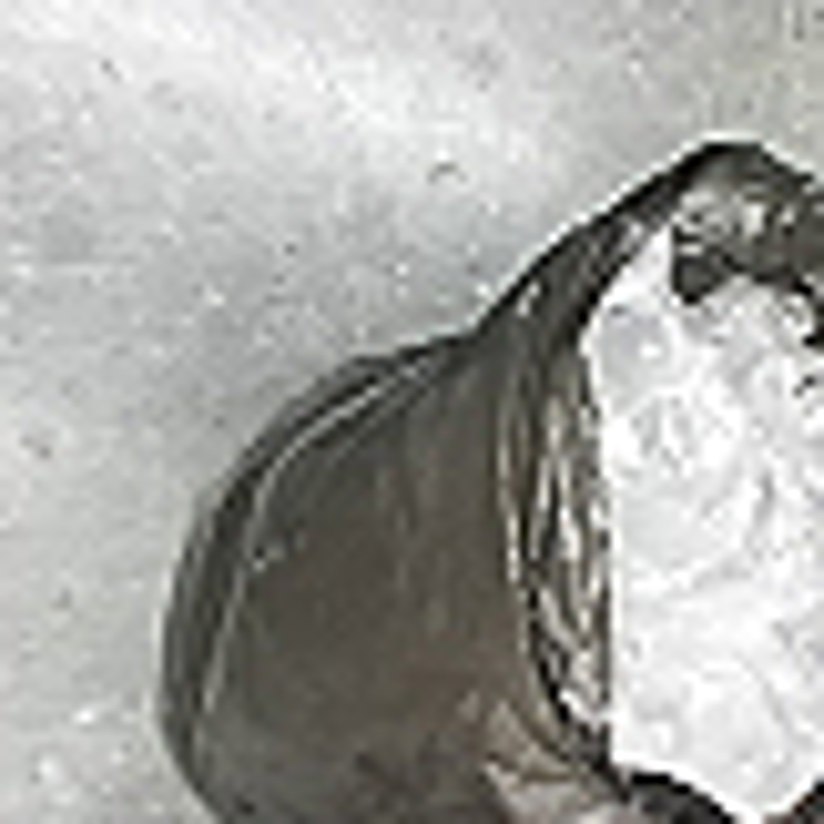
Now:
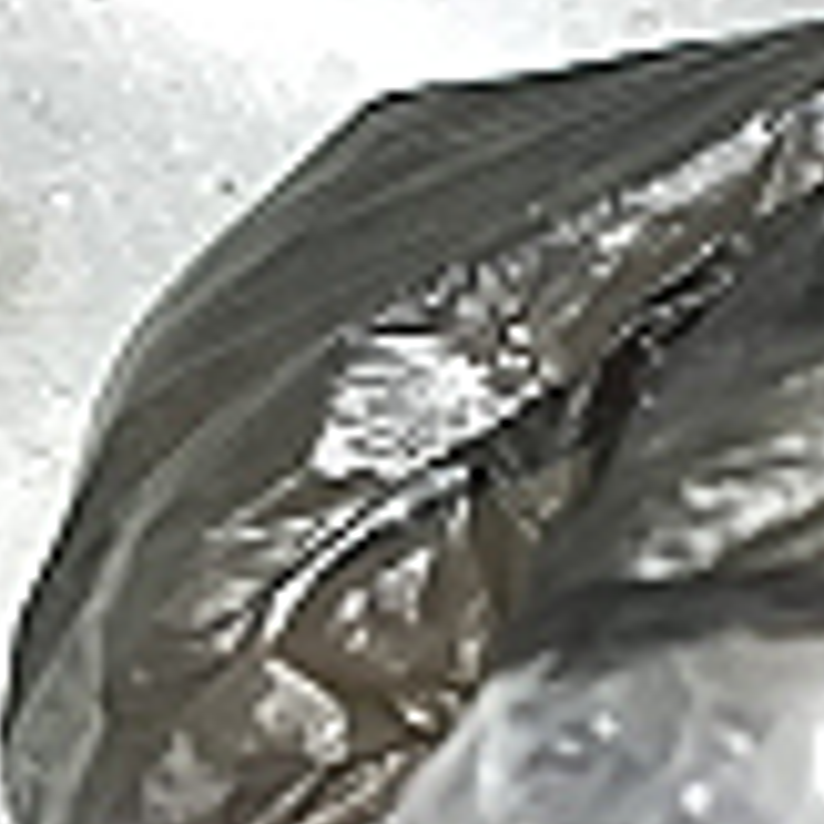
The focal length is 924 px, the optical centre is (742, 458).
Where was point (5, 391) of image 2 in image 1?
out of view
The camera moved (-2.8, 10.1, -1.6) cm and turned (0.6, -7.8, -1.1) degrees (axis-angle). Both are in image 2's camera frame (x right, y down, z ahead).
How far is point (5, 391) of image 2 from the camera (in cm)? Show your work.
Same point in image 1: out of view, so can't triangulate
Estimated depth: about 41.4 cm
